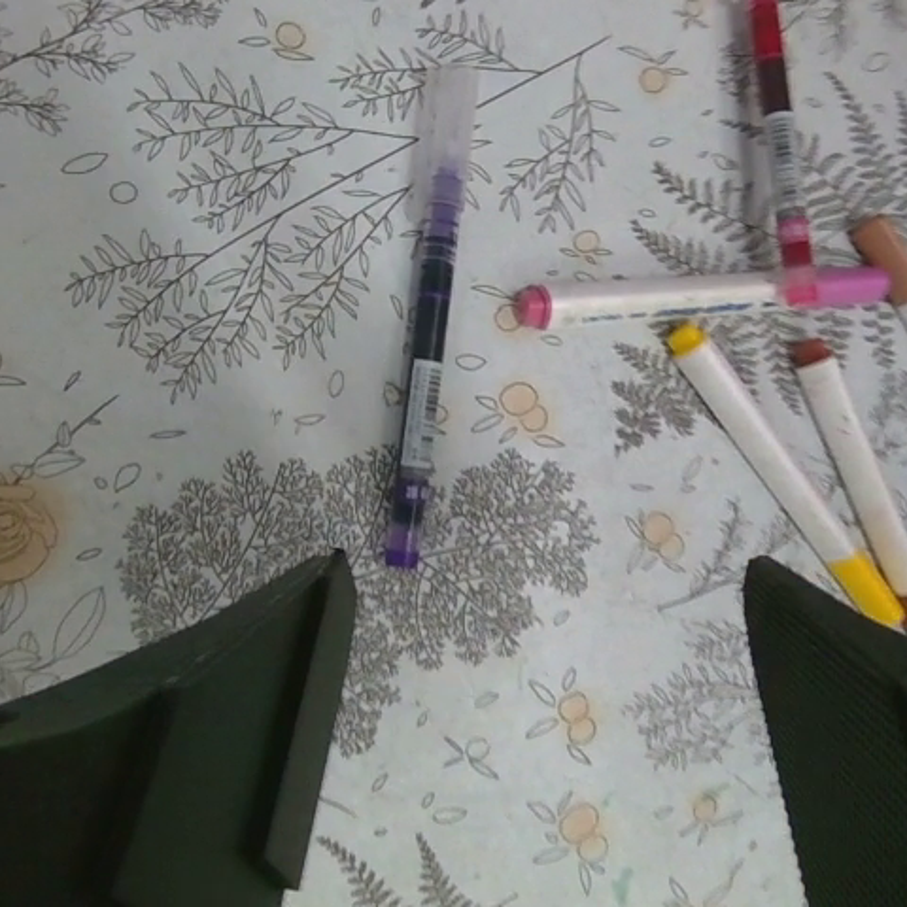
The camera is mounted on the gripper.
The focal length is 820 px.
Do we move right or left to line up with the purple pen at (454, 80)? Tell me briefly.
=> Confirmed: left.
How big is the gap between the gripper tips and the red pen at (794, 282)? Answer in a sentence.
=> The red pen at (794, 282) is 142 mm away.
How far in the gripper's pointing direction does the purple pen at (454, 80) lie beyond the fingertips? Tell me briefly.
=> Around 148 mm forward.
